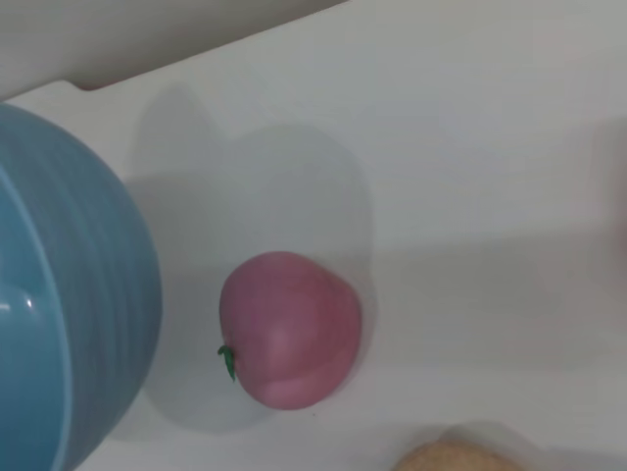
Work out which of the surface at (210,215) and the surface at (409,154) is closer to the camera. the surface at (409,154)
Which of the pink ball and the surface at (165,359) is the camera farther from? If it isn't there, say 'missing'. the surface at (165,359)
